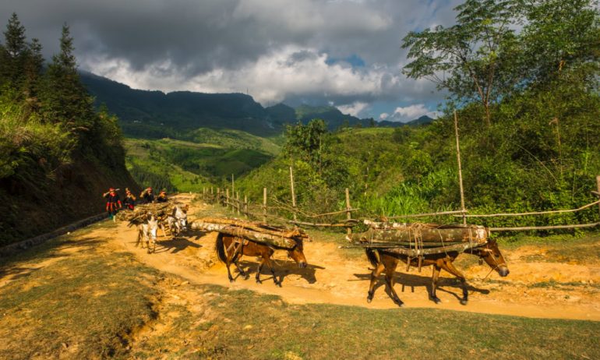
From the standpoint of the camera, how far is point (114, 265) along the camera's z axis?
9.83 metres

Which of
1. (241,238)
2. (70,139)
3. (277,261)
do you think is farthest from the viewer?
(70,139)

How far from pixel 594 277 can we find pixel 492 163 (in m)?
7.16

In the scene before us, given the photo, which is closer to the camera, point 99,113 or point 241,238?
point 241,238

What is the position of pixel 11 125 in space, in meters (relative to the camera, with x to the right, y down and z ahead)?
(-16.24, -3.09, 16.38)

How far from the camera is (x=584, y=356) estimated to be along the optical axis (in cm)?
456

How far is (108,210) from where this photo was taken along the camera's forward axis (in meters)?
19.0

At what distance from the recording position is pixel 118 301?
6934mm

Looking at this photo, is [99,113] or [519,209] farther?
[99,113]

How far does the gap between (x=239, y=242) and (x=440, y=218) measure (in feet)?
30.0

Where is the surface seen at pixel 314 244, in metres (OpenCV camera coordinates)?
(0.67, 2.99, 13.54)

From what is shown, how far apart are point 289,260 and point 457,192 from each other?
9239 mm

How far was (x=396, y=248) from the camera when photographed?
757 centimetres

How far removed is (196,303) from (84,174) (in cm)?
2669

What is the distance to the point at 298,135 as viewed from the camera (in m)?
25.8

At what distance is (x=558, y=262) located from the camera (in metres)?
8.88

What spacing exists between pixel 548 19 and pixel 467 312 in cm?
2001

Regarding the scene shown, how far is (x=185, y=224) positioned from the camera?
508 inches

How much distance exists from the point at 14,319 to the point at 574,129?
20.1 meters

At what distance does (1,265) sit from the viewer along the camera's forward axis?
396 inches

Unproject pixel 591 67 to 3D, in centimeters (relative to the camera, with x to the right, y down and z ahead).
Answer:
(1652, -639, 1653)

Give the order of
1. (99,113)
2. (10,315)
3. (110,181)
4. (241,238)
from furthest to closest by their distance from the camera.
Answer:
(99,113) → (110,181) → (241,238) → (10,315)

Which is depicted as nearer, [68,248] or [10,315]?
[10,315]
